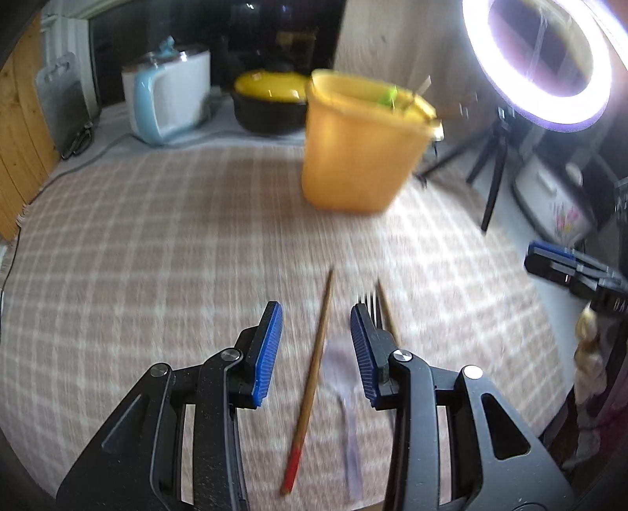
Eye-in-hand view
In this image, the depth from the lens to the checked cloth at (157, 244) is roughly 0.22 m.
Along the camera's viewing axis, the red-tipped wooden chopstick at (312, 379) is 0.18 m out.
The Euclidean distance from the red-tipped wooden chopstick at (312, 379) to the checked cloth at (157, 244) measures 0.21 m.
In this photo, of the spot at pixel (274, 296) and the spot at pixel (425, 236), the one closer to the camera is the spot at pixel (274, 296).
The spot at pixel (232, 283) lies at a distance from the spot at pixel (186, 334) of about 0.07 m.
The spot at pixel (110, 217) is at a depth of 0.23 m.
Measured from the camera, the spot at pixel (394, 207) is 0.32 m away.
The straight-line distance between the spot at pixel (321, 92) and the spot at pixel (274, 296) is 0.19 m.
